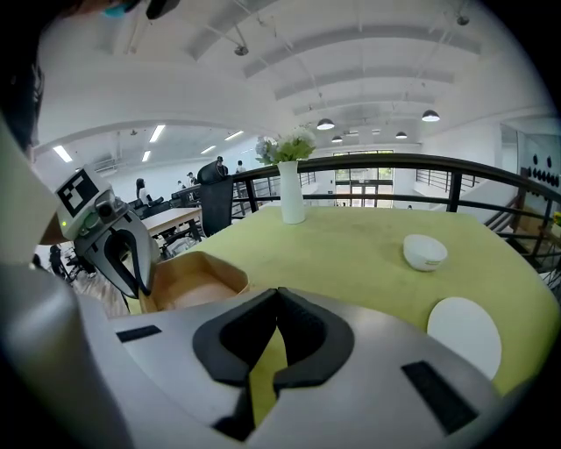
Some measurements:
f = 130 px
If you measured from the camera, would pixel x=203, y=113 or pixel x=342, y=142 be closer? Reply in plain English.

Of pixel x=203, y=113 and pixel x=342, y=142, the camera is closer to pixel x=203, y=113.

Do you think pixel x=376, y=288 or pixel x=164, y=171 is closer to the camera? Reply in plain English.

Of pixel x=376, y=288 and pixel x=164, y=171, the camera is closer to pixel x=376, y=288.

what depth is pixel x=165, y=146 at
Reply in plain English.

Looking through the camera, pixel x=165, y=146 is about 3.33 m away.

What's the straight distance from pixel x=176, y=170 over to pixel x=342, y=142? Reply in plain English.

The 3D distance between pixel x=176, y=170 and pixel x=342, y=142 comes to 7.28 m.

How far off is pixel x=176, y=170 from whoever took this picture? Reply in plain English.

From where the picture was taken, pixel x=176, y=170 is about 4.23 m away.

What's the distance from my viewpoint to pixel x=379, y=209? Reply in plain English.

Pixel x=379, y=209 appears at a camera distance of 0.53 m.

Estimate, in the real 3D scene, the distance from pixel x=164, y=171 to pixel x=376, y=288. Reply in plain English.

The direct distance between pixel x=164, y=171 and pixel x=376, y=288 works out to 6.03 m.

